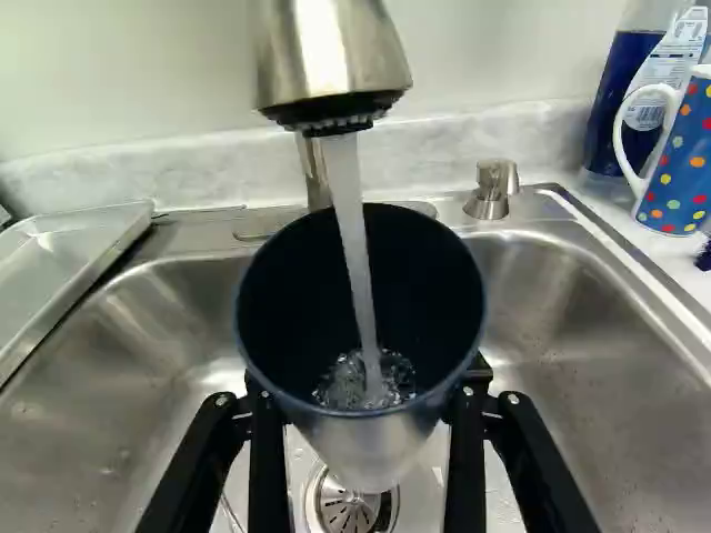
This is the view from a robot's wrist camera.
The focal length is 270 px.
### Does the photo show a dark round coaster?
No

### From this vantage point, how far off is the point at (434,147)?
13.7 in

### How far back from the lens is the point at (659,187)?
9.6 in

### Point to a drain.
(339,513)

